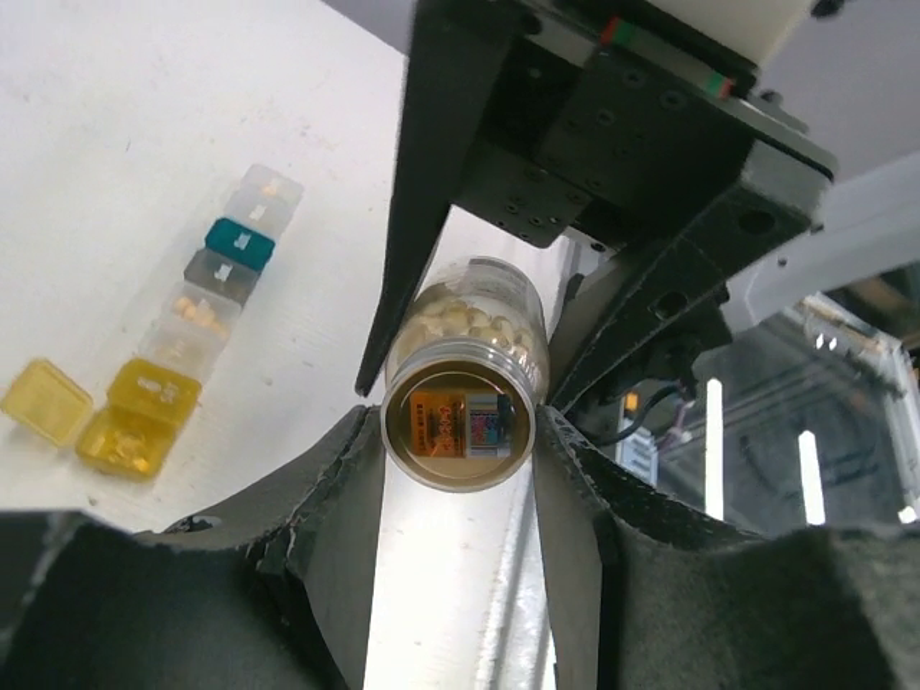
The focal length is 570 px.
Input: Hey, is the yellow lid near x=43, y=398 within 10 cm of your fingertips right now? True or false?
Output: false
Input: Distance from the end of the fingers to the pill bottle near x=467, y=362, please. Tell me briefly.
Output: approx 1.8 cm
